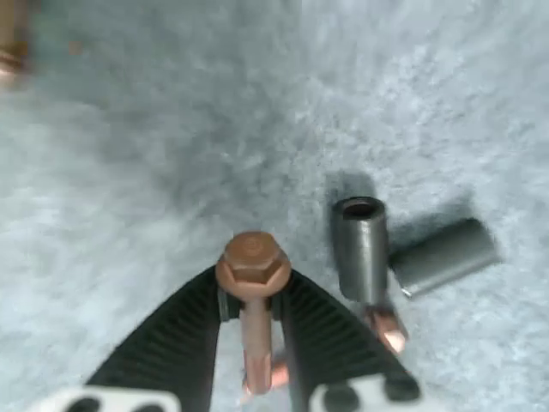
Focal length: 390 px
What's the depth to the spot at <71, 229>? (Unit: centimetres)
13.8
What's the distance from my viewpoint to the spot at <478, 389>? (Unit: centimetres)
18.4
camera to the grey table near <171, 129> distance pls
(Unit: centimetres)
12.1
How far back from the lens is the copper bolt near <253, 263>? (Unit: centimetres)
10.4
